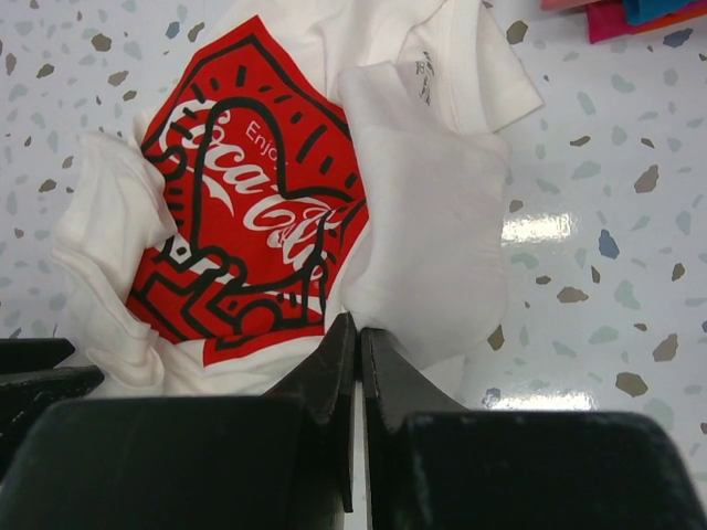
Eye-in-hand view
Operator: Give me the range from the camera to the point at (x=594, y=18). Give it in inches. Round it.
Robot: 12in
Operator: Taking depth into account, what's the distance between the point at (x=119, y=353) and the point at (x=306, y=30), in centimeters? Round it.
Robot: 28cm
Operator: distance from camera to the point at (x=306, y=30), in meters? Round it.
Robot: 0.34m
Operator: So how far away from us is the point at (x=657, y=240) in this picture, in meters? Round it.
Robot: 0.30m
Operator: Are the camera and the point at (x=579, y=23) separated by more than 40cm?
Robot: no
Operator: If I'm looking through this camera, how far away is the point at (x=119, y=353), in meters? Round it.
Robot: 0.31m
